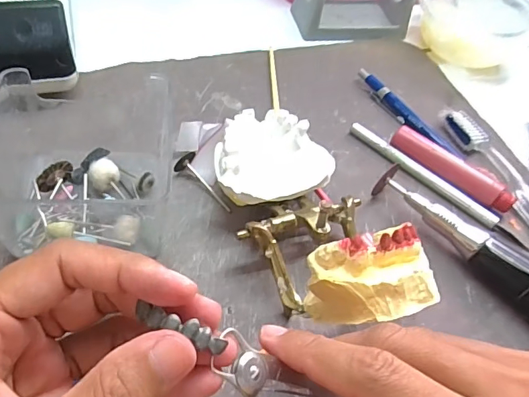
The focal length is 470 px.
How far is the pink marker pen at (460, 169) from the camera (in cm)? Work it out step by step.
Edge pixels: (396, 132), (512, 208)
Real size parallel to the image plane ≈ 9.4 cm
Size in pixels = √((512 - 396)² + (208 - 132)²) = 139 px
Depth = focal length × real size / size in pixels = 470 × 9.4 / 139 = 31.8 cm
